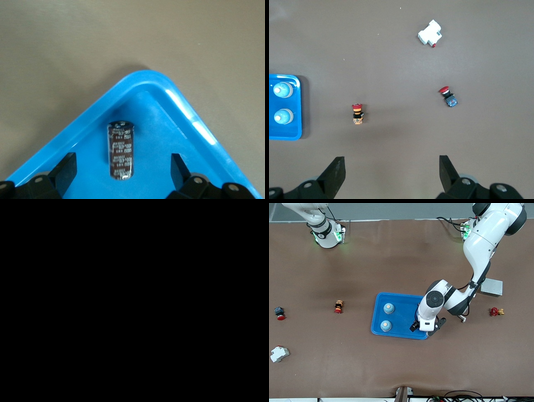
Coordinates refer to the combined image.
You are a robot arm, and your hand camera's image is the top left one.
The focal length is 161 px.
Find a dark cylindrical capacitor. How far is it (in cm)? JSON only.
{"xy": [121, 149], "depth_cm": 16.9}
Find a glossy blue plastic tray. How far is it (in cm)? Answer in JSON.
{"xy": [194, 124], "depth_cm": 17.0}
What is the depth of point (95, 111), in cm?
15.8
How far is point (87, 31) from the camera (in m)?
0.17
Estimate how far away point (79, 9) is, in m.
0.17
